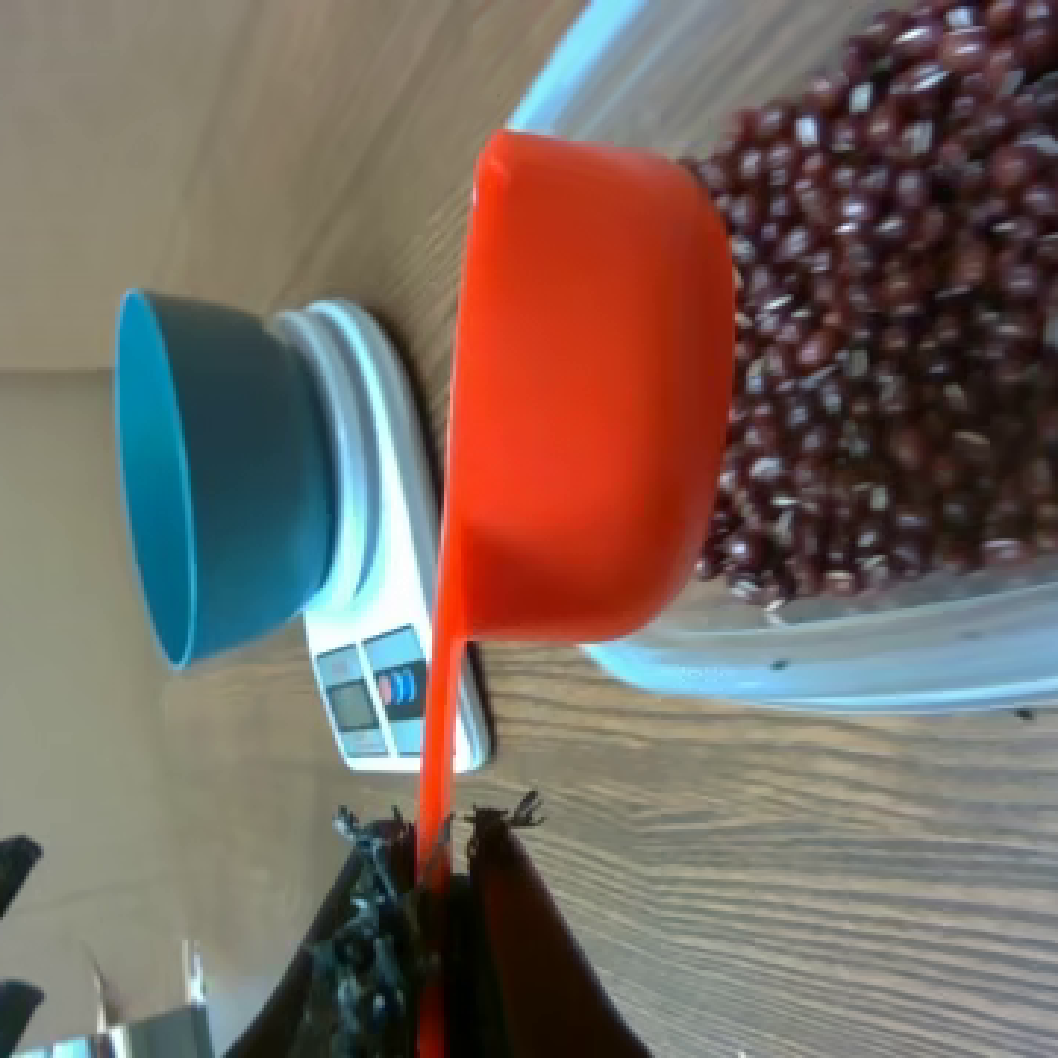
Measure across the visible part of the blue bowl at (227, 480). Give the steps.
True size: about 13.8 cm
Edges: (210, 305), (244, 641)
Size in pixels = sqrt((244 - 210)^2 + (641 - 305)^2) = 338 px
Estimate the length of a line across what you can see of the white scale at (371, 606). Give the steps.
True size: about 21.2 cm
Edges: (348, 304), (390, 770)
Size in pixels = sqrt((390 - 348)^2 + (770 - 304)^2) = 468 px
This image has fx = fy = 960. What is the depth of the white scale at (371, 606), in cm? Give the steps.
Depth = focal length * true size / size in pixels = 960 * 21.2 / 468 = 43.5 cm
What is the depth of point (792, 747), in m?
0.238
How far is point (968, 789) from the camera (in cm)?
19.4
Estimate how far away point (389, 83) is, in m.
0.402
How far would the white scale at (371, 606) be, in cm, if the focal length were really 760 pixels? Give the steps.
Depth = focal length * true size / size in pixels = 760 * 21.2 / 468 = 34.4 cm
